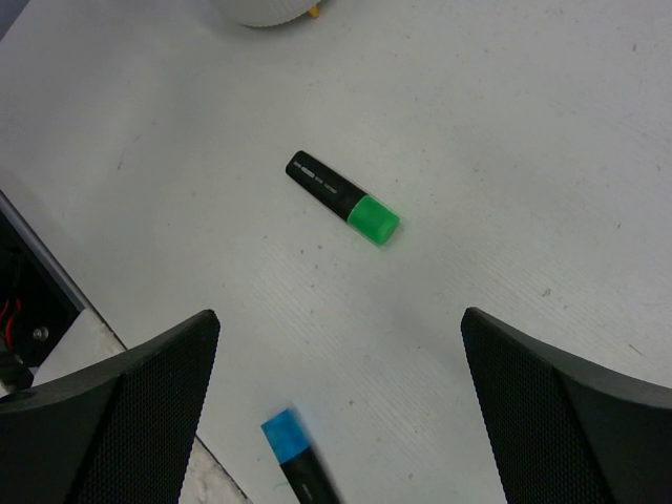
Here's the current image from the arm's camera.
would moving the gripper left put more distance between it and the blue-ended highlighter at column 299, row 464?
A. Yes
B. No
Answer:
B
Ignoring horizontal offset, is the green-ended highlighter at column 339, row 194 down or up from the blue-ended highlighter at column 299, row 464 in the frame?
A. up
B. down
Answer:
A
